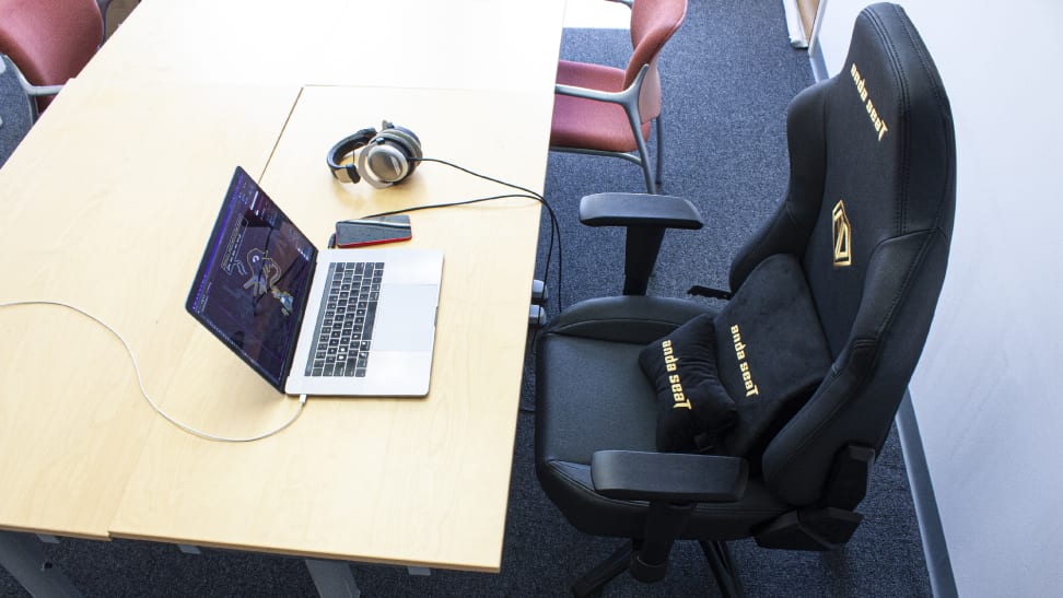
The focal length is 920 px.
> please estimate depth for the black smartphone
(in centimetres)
about 168 cm
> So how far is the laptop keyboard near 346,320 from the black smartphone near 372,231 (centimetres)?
about 21 cm
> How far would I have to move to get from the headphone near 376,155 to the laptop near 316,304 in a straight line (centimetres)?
about 32 cm
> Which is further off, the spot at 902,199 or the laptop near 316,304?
the laptop near 316,304
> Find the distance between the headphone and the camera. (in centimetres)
about 172 cm
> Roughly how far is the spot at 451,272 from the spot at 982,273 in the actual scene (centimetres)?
about 109 cm
